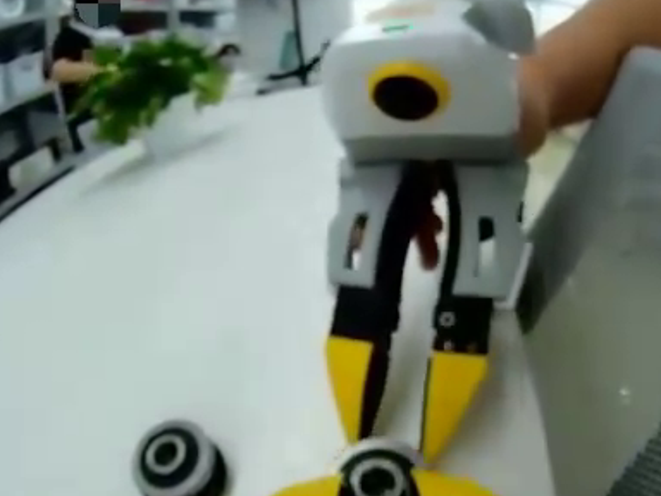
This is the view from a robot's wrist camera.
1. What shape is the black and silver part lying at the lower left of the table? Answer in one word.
Round
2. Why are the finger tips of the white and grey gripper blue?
They aren't blue; the finger tips are yellow.
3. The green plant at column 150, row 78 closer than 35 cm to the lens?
nope
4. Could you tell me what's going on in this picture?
A hand-held gripper with a white and grey body reaches down over a white table, its yellow-tipped fingers close to a black and silver part. A similar part lies to the left. In the background there is a leafy plant, a person and some shelves.
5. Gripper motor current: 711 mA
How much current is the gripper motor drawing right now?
The gripper motor is drawing 711 mA.
